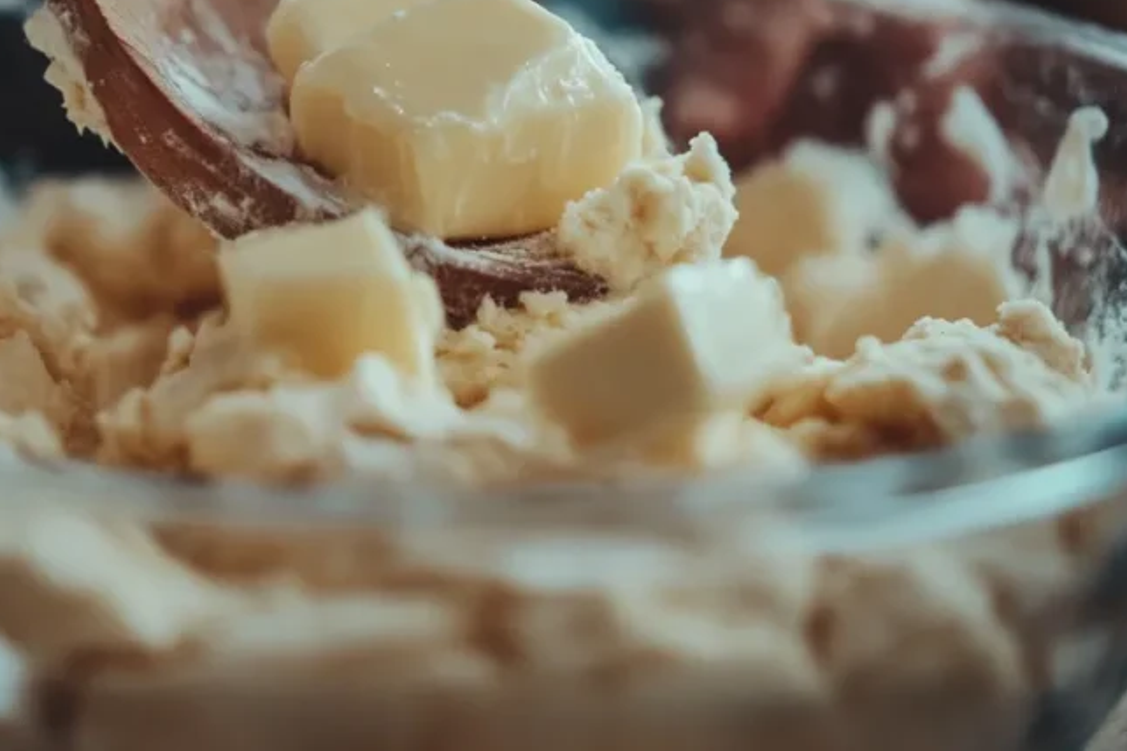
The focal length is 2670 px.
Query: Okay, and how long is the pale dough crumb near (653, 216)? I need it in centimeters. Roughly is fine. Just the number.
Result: 2
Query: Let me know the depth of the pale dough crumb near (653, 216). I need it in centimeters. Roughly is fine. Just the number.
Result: 34
